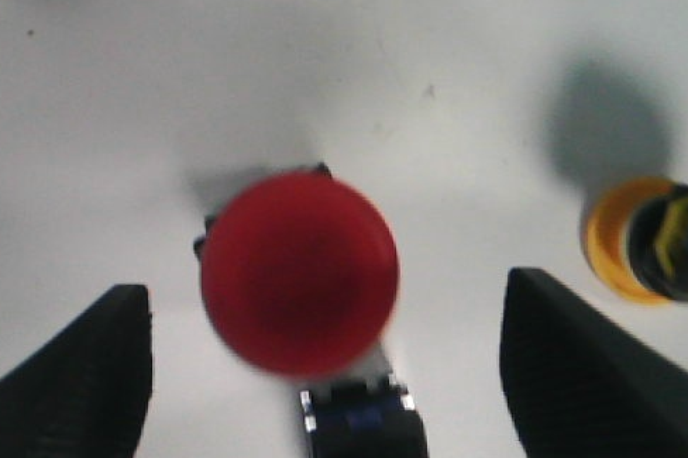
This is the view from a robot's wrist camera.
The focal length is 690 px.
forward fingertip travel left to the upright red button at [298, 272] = 0.022 m
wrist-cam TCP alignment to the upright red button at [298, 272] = left by 0.007 m, up by 0.001 m
